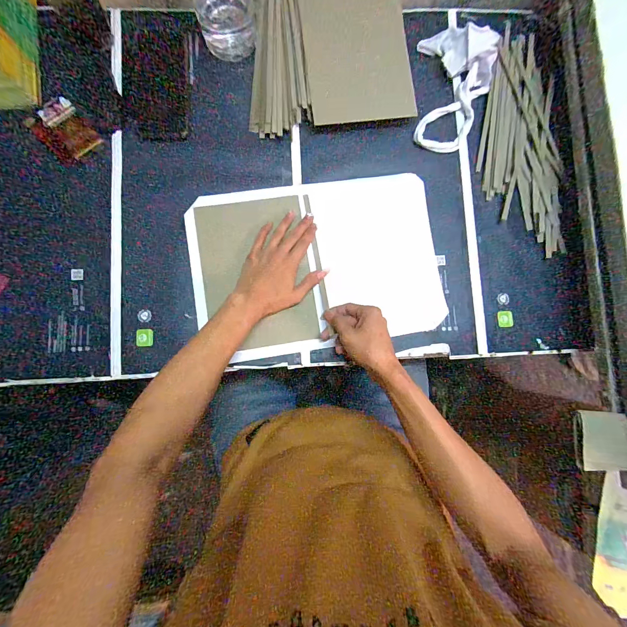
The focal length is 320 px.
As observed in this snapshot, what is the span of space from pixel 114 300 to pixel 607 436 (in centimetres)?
75.8

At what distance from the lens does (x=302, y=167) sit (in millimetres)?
533

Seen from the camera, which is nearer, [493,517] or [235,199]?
[493,517]

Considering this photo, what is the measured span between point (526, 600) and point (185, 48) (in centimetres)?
87.5

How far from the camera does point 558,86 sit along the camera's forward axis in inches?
20.68

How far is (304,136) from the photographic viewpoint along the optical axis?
0.527 m

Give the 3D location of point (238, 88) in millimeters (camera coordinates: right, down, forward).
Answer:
(-126, -377, 534)

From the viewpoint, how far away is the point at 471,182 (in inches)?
21.35

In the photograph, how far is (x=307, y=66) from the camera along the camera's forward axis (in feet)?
1.728

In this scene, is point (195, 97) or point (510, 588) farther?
point (195, 97)

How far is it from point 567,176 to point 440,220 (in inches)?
8.13

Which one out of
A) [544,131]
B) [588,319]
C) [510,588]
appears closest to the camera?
[510,588]

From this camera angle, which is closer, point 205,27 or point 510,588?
point 510,588

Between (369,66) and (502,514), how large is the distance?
0.664m

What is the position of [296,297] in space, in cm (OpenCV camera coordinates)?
(-2.5, -2.4, 48.4)

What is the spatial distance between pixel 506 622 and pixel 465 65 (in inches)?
29.47

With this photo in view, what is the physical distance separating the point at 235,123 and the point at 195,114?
0.224 ft

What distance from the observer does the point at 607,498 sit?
0.624 m

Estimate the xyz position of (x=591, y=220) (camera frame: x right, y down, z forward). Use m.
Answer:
(0.416, -0.139, 0.478)

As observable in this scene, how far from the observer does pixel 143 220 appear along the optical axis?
1.651ft

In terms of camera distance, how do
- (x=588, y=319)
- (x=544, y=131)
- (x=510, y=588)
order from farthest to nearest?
(x=544, y=131) → (x=588, y=319) → (x=510, y=588)

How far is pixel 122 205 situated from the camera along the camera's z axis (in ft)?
1.636

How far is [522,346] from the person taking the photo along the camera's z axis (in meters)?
0.536
